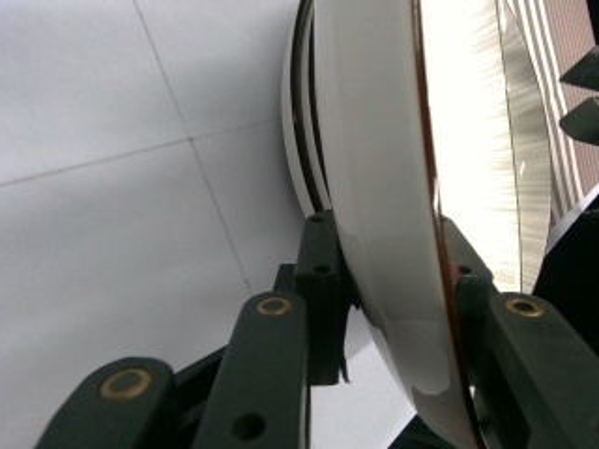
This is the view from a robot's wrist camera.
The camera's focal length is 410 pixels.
**Question:** Tell me the distance from the viewpoint to the spot at pixel (319, 279). Measure in cm.
**Answer:** About 7.8 centimetres.

**Question:** Depth estimate for the spot at pixel (148, 249), please. Measure in cm.
**Answer:** Maybe 12.6 centimetres.

**Question:** What's the distance from my viewpoint to the spot at pixel (375, 34)? Measure in cm.
**Answer:** That's 5.9 centimetres.

**Question:** For the spot at pixel (291, 315) and the spot at pixel (131, 350), which is farther from the camera?
**Answer:** The spot at pixel (131, 350) is further.

**Question:** In this picture, how far from the camera is the spot at pixel (139, 317)? Measure in cm.
**Answer:** It's roughly 12.3 centimetres from the lens.

**Question:** Give me the range from the camera to the spot at pixel (592, 369). Measure in cm.
**Answer:** It's about 5.3 centimetres away.

